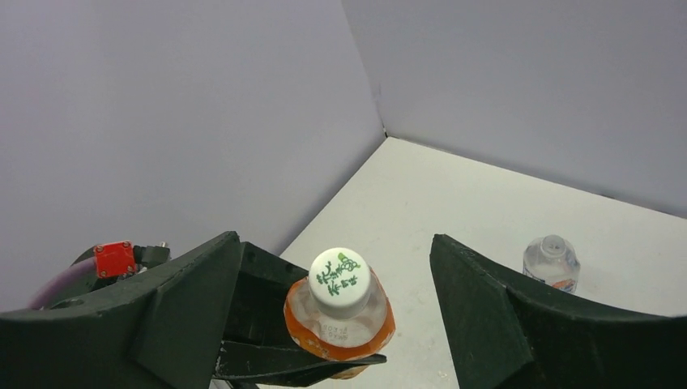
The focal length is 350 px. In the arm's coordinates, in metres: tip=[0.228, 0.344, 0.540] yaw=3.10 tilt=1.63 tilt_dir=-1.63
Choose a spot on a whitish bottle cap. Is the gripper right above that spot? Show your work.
Whitish bottle cap: at (339, 277)
Where the gripper would land: (352, 267)
Error right in the picture ≈ -0.007 m
Error up in the picture ≈ -0.004 m
Picture right, in the arm's axes = (cos(yaw), sin(yaw)) = (cos(3.10), sin(3.10)) = (-0.999, 0.042)
Picture up, in the arm's axes = (-sin(yaw), cos(yaw)) = (-0.042, -0.999)
Move = error right × picture right + error up × picture up = -0.007 × (-0.999, 0.042) + (-0.004) × (-0.042, -0.999) = (0.007, 0.004) m
Goal = tip + move = (0.228, 0.344) + (0.007, 0.004) = (0.235, 0.348) m
Length of the move = √(0.007² + 0.004²) = 0.008 m
Lined up (within 0.02 m)? 0.008 < 0.02, so yes
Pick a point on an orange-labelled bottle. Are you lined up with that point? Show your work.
Orange-labelled bottle: at (337, 308)
Where the gripper would land: (352, 267)
Error right in the picture ≈ -0.010 m
Error up in the picture ≈ -0.016 m
Picture right, in the arm's axes = (cos(yaw), sin(yaw)) = (cos(3.10), sin(3.10)) = (-0.999, 0.042)
Picture up, in the arm's axes = (-sin(yaw), cos(yaw)) = (-0.042, -0.999)
Move = error right × picture right + error up × picture up = -0.010 × (-0.999, 0.042) + (-0.016) × (-0.042, -0.999) = (0.011, 0.016) m
Goal = tip + move = (0.228, 0.344) + (0.011, 0.016) = (0.239, 0.360) m
Length of the move = √(0.011² + 0.016²) = 0.019 m
Lined up (within 0.02 m)? 0.019 < 0.02, so yes
